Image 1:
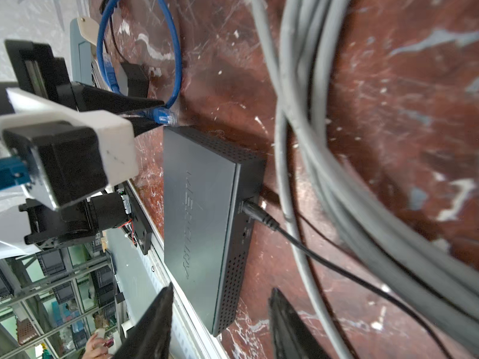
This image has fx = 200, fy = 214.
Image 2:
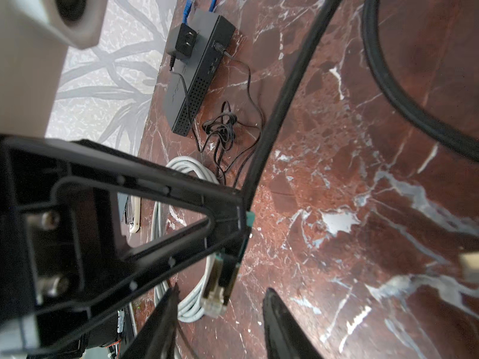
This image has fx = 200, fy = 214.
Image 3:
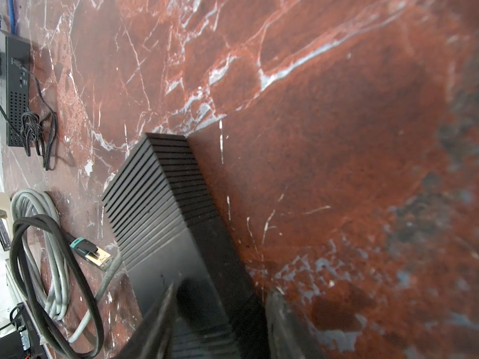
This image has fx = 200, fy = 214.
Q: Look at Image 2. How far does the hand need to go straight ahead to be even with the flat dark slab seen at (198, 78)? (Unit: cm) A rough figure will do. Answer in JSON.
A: {"result_cm": 25}
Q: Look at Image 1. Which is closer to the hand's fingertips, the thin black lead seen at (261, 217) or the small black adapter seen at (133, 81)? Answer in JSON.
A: {"result": "thin black lead"}
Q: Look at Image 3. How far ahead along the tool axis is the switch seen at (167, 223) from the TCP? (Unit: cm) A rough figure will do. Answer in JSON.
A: {"result_cm": 2}
